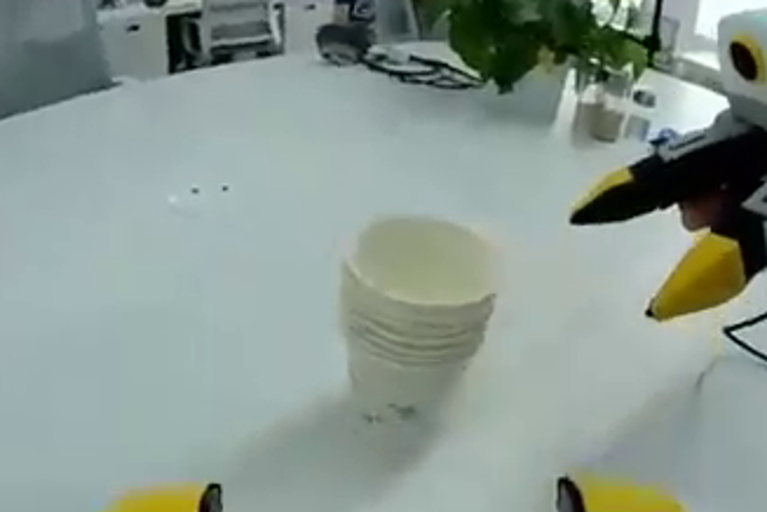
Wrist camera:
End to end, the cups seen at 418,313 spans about 99 mm.
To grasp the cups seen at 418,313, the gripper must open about 66 mm.
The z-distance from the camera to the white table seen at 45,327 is 321 mm.
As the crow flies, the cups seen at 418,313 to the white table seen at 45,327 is 304 mm.
